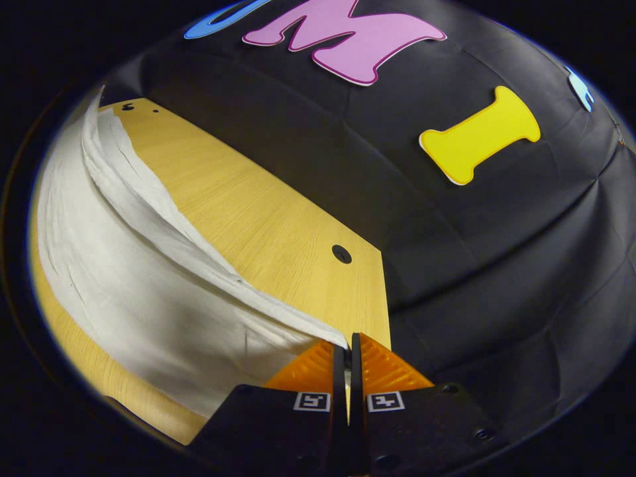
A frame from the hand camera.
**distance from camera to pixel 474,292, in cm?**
47.6 cm

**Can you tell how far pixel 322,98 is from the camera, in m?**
0.347 m

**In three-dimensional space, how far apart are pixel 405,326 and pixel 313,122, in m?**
0.706 m

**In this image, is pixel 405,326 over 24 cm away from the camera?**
yep

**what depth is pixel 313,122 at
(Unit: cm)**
39.7 cm

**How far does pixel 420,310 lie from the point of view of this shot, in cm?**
58.2 cm

